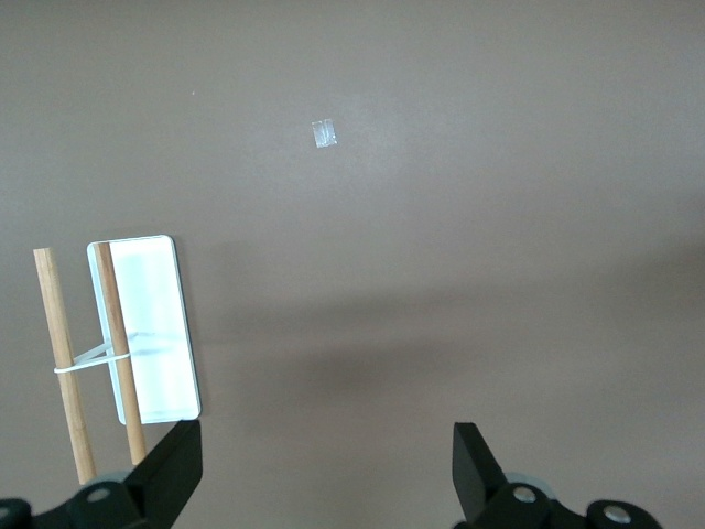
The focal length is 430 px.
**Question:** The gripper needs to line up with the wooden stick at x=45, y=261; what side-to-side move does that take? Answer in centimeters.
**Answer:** Left: 27.9 cm.

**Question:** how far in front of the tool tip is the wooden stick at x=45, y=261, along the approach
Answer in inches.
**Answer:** 9.2 in.

